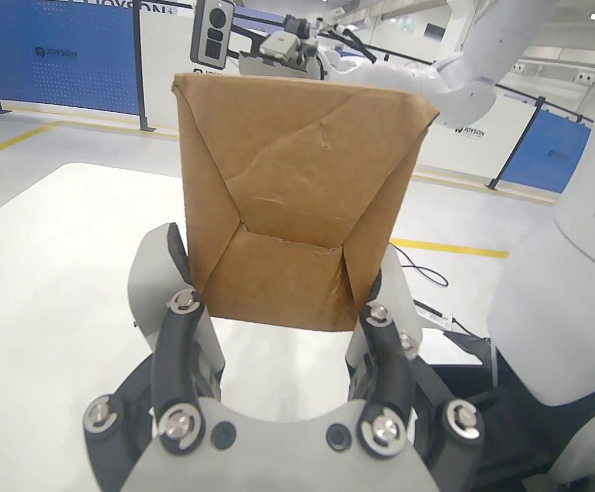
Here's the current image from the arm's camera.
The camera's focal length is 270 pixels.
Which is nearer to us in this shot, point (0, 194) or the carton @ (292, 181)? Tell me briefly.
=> The carton @ (292, 181), it seems.
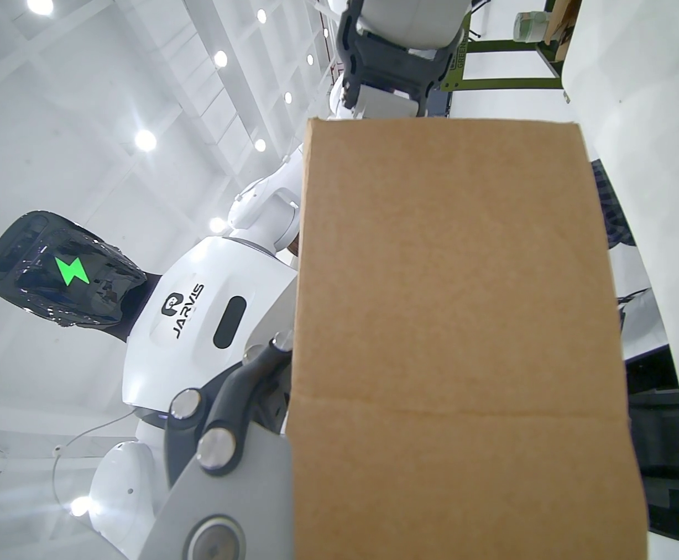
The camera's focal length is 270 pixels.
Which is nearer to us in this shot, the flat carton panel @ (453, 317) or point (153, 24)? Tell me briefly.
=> The flat carton panel @ (453, 317), it seems.
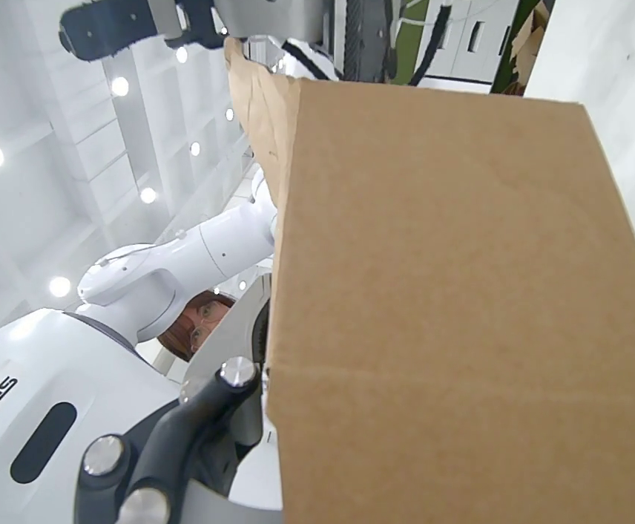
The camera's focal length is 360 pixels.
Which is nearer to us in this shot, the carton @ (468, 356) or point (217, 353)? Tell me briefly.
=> The carton @ (468, 356), it seems.
